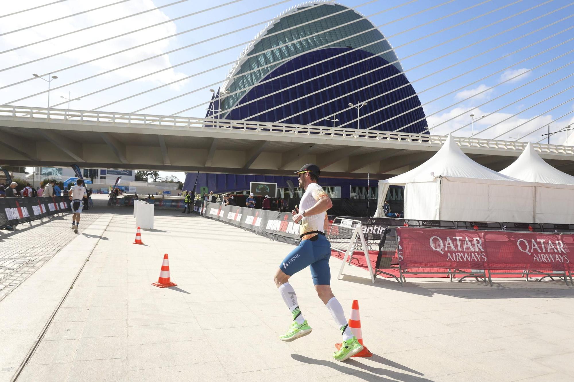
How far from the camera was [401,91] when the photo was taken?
7481 cm

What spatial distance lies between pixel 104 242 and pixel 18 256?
3.45 metres

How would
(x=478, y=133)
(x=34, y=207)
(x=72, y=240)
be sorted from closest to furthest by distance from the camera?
1. (x=72, y=240)
2. (x=34, y=207)
3. (x=478, y=133)

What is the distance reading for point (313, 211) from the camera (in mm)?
4066

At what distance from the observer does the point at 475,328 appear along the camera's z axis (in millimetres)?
5258

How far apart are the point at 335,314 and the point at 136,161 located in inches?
1383

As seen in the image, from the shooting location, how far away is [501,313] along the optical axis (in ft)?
20.1

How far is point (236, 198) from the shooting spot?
37750 mm

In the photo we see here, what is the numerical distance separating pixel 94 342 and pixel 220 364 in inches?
59.0

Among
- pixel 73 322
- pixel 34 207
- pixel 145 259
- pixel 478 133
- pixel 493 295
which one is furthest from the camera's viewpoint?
pixel 478 133

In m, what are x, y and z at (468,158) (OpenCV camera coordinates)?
(9.85, -1.77, 20.80)

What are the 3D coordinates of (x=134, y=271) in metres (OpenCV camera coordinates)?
(-3.23, 1.71, 8.11)

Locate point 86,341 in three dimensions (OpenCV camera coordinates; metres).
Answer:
(-2.18, 1.64, 4.18)

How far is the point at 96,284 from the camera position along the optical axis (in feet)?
22.4

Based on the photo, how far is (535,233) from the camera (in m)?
8.96

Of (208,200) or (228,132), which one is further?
(208,200)

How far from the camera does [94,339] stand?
14.0ft

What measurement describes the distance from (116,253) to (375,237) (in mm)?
9253

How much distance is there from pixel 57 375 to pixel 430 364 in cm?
356

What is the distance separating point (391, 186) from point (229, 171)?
28753mm

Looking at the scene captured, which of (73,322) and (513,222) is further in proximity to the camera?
(513,222)

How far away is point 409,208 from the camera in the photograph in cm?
2134

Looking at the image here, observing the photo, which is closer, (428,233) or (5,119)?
(428,233)
